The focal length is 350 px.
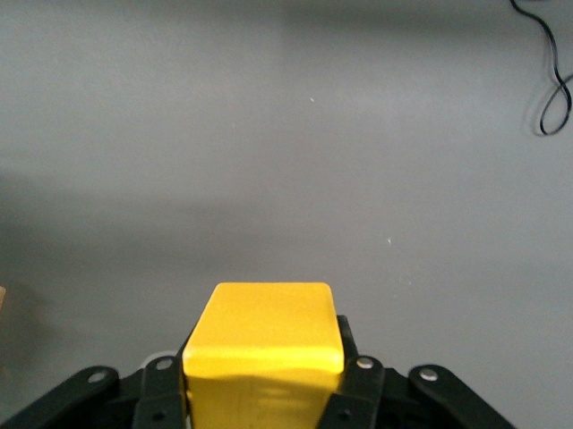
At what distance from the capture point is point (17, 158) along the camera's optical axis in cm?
57.3

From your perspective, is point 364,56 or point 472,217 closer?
point 364,56

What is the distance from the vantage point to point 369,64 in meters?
0.502

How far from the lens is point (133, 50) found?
0.517 meters

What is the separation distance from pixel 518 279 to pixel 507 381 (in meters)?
0.203

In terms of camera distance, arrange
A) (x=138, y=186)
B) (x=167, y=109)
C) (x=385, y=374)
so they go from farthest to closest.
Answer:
(x=138, y=186) → (x=167, y=109) → (x=385, y=374)

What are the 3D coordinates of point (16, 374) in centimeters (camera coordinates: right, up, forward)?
(-54.5, -31.9, 68.9)

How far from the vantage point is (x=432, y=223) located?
0.559 m

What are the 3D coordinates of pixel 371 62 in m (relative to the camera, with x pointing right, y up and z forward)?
(0.120, 0.224, 0.501)

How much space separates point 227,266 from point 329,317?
1.625 feet

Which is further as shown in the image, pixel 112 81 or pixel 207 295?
pixel 207 295

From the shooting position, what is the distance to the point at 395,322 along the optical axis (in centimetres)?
60.9

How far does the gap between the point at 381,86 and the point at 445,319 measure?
408 millimetres

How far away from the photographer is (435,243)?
1.860 ft

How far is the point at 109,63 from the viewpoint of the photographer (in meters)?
0.524

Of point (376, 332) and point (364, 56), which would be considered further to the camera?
point (376, 332)

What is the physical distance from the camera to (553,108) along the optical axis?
1.646 ft

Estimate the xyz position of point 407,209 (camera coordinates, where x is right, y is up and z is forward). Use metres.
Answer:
(0.191, 0.010, 0.555)

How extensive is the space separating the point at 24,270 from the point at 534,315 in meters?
0.909

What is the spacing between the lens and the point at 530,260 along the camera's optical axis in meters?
0.564

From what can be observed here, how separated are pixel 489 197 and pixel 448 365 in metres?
0.313

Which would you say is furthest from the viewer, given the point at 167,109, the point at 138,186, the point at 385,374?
the point at 138,186

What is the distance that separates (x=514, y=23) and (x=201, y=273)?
1.993 ft
